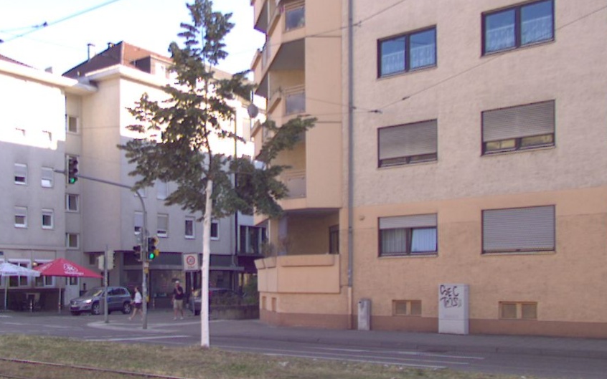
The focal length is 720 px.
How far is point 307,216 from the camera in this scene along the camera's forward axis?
1097 inches

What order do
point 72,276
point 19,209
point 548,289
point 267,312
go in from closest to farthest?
1. point 548,289
2. point 267,312
3. point 19,209
4. point 72,276

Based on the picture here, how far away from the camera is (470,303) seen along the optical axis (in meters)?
21.4

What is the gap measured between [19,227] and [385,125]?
1137 inches

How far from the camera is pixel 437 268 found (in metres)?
22.1

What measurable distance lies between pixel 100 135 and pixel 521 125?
1337 inches

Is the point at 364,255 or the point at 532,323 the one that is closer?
the point at 532,323

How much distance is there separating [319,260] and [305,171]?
2903mm

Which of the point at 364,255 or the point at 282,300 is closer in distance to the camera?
the point at 364,255

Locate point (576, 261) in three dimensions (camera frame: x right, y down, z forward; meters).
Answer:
(7.03, 1.91, 20.07)

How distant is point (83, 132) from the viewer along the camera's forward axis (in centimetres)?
4974

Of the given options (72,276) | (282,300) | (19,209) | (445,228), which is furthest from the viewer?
(72,276)

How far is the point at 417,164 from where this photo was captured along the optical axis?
74.9ft

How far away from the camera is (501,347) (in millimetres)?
17812

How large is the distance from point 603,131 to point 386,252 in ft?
21.9

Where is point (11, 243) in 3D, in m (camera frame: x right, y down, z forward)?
(-18.29, 3.14, 42.88)

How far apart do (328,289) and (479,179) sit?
5.86 metres

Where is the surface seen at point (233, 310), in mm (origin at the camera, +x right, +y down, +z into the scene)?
(-3026, 5116, 30771)

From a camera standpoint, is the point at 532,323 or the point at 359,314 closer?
the point at 532,323

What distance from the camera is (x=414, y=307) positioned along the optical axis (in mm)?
22492

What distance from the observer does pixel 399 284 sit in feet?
74.5

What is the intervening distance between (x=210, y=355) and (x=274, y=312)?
1412 centimetres

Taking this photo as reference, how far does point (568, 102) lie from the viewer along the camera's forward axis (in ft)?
67.7
